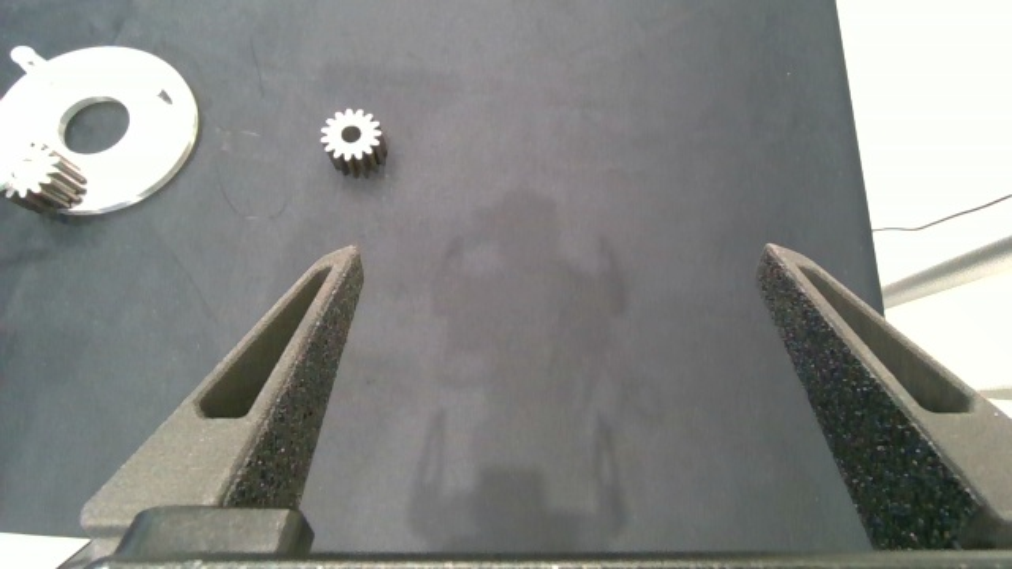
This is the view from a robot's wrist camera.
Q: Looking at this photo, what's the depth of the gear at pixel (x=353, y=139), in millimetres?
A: 374 millimetres
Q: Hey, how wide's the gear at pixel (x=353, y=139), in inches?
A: 1.6 inches
